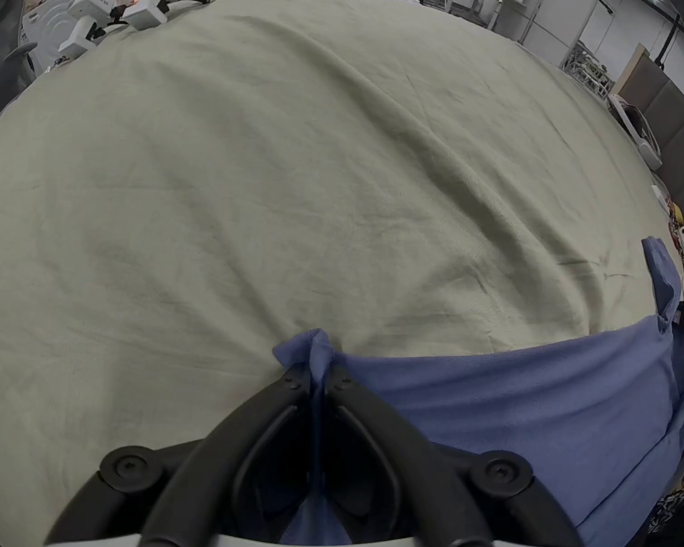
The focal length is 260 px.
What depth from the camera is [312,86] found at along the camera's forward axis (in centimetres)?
16.5

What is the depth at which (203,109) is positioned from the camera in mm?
143

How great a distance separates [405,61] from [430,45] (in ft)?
0.383

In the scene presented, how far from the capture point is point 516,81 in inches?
10.56

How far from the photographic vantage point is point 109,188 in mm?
111

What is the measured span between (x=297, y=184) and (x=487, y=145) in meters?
0.154

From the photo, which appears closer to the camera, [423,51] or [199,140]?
[199,140]

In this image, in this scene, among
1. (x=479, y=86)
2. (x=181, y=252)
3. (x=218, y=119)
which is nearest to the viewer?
(x=181, y=252)

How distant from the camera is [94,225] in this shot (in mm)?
102

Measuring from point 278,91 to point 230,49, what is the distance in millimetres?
124

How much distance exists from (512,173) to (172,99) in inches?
10.88

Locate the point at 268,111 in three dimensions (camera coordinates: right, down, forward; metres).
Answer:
(-0.048, -0.110, 0.147)

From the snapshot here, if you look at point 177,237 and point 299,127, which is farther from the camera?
point 299,127

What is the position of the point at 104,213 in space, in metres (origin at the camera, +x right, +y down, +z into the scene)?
(-0.139, -0.033, 0.106)

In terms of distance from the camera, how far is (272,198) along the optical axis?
13.3 cm

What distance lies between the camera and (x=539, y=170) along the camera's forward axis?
0.174 meters

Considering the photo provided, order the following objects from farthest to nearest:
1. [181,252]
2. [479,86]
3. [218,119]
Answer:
1. [479,86]
2. [218,119]
3. [181,252]

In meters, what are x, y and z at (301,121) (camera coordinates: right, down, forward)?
(-0.025, -0.098, 0.147)

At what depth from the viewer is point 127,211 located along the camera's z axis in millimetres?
109

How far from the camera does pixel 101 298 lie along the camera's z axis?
100mm

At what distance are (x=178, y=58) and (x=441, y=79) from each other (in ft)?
0.952

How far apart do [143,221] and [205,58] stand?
0.205 m

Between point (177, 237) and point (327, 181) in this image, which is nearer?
point (177, 237)
